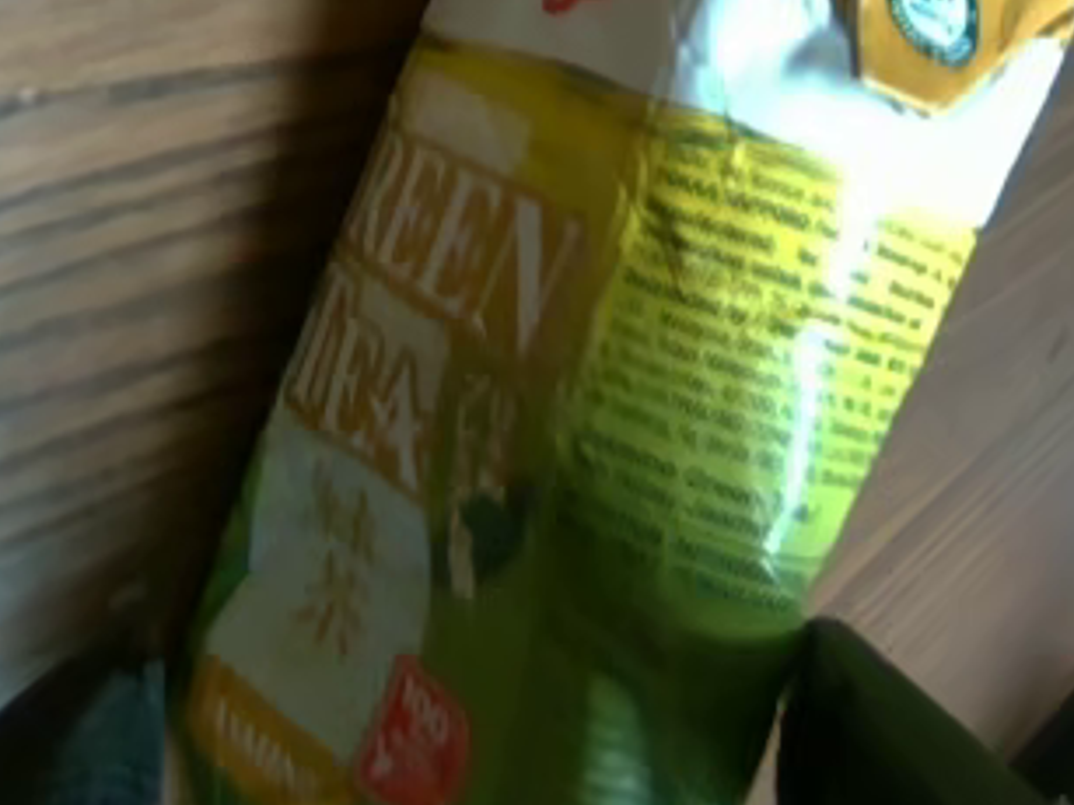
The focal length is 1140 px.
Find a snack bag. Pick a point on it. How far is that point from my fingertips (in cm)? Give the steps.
Where the fingertips would meet: pixel (437, 682), depth ≈ 9.5 cm
Snack bag: pixel (750, 19), depth ≈ 8.4 cm
Forward = object depth − fingertip depth = 8.4 − 9.5 = -1.1 cm
Right of the fingertips ≈ 2.3 cm
Down from the fingertips ≈ -5.3 cm
Straight-line distance = √(forward² + right² + down²) = √((-1.1)² + 2.3² + (-5.3)²) = 5.9 cm
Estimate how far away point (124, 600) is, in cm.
12.9
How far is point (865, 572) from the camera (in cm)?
27.8
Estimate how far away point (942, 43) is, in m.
0.087
